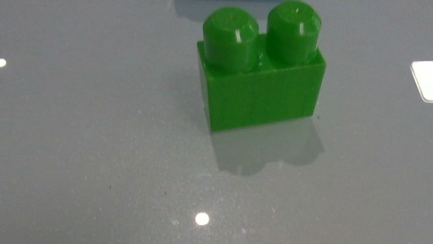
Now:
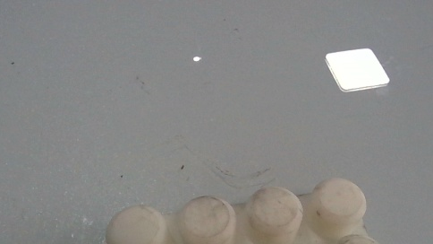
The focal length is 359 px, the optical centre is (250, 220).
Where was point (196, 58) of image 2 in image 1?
out of view
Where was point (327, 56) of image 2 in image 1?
out of view
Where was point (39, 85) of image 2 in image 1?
out of view
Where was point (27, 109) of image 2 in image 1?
out of view
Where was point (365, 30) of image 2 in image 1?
out of view
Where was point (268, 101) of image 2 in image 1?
out of view
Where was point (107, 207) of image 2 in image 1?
out of view
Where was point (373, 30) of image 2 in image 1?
out of view
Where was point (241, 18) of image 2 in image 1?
out of view
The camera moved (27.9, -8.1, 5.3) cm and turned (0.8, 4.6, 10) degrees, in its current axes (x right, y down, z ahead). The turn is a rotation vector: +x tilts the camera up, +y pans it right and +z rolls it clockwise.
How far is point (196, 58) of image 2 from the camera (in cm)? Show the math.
Match in image 1: out of view, so can't triangulate
Estimated depth ≈ 25.9 cm
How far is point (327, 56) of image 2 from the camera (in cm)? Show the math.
Match in image 1: out of view, so can't triangulate
Estimated depth ≈ 26.5 cm
